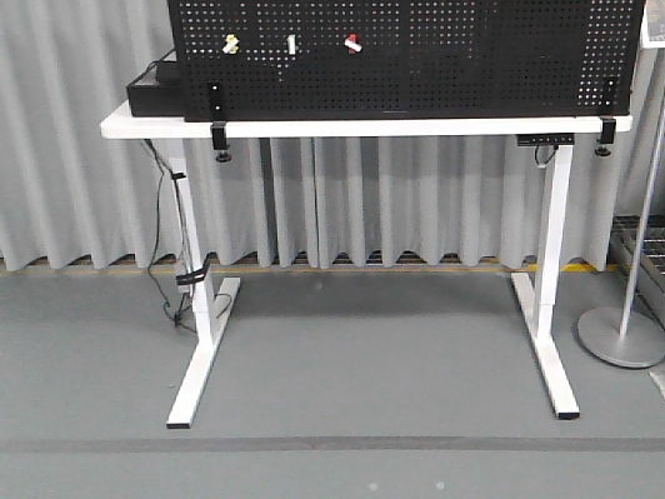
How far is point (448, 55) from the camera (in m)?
1.332
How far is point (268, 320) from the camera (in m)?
2.116
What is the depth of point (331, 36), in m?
1.300
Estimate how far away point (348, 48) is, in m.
1.308
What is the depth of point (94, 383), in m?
1.854
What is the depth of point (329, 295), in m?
2.166
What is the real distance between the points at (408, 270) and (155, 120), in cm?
119.3
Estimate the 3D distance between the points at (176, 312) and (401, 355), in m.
0.823
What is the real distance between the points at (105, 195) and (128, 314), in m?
0.460
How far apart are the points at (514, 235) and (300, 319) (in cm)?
82.3
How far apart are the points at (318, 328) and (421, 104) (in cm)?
97.0
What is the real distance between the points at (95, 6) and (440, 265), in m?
1.473
